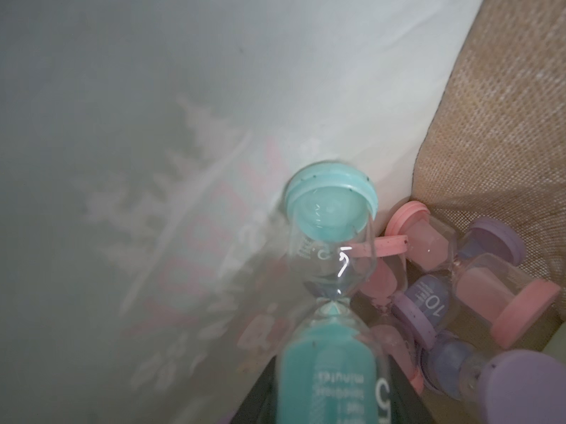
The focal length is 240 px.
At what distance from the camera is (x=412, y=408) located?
5.8 centimetres

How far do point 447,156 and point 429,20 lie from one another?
7.1 centimetres

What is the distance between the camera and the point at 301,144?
79 millimetres

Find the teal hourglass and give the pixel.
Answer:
(329, 278)

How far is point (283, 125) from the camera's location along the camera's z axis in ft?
0.229

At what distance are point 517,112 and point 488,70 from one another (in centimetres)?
1.9

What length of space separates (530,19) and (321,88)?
60 mm

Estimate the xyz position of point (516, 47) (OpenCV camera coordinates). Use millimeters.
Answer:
(69, -46, 63)

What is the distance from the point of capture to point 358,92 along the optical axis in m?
0.069

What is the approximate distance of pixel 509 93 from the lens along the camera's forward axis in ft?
0.237

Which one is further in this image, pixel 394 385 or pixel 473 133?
pixel 473 133

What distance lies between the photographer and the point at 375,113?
7.8 centimetres

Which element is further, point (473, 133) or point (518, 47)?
point (473, 133)

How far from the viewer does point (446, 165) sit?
11.9 centimetres

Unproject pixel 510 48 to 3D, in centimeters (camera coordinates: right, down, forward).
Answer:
(6.8, -4.6, 6.5)

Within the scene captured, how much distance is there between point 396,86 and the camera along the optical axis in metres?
0.073

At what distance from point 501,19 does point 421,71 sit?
0.074ft
